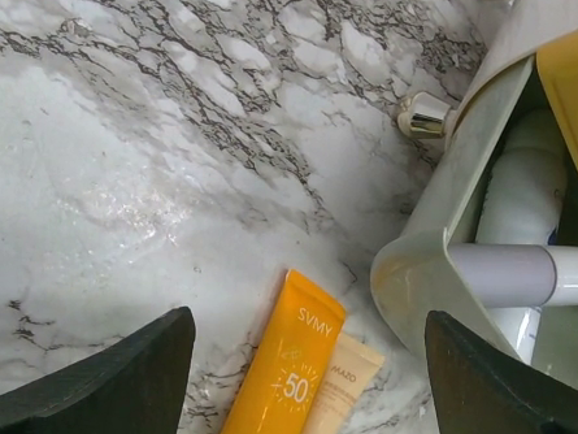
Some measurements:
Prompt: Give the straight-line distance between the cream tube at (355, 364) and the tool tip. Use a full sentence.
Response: The cream tube at (355, 364) sits 114 mm from the gripper's fingertips.

